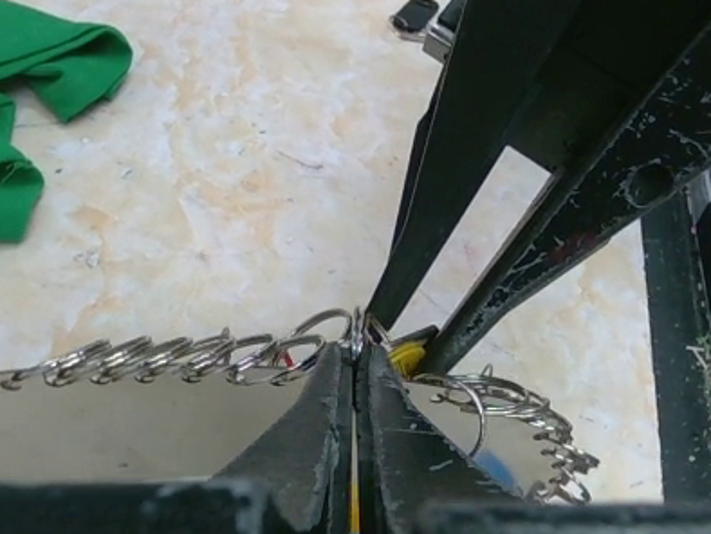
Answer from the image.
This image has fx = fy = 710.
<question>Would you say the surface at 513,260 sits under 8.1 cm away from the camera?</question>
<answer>nope</answer>
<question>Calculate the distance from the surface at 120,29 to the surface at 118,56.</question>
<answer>roughly 5.5 cm</answer>
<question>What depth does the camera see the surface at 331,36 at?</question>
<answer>roughly 46.3 cm</answer>
